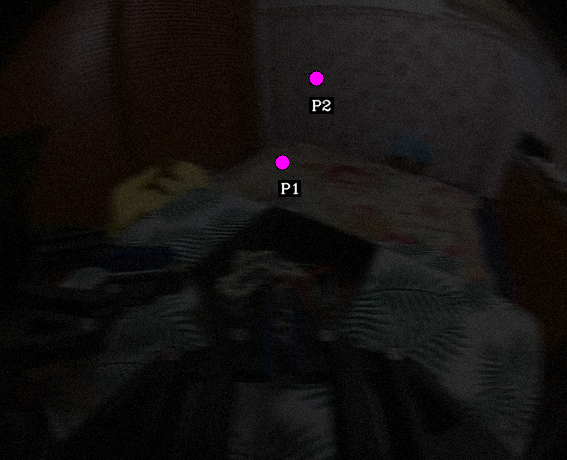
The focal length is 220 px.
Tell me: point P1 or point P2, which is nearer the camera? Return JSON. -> {"result": "point P1"}
